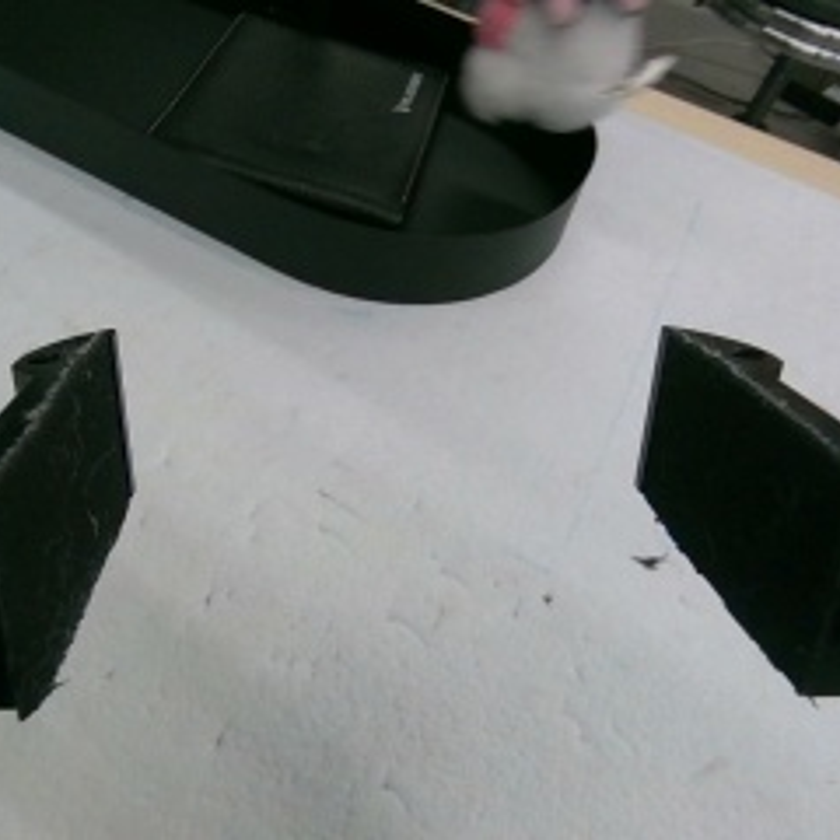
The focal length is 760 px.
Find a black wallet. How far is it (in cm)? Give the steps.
Pixel: (306, 113)
Endpoints: (193, 78), (423, 152)
Span in pixels = √((423 - 193)² + (152 - 78)²) = 242 px
Real span ≈ 9.8 cm
Distance = focal length × real span / span in pixels = 760 × 9.8 / 242 = 30.8 cm
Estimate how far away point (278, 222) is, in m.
0.25
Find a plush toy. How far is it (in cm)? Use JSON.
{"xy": [551, 75], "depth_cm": 25.6}
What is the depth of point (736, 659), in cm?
19.5
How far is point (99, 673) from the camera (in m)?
0.17
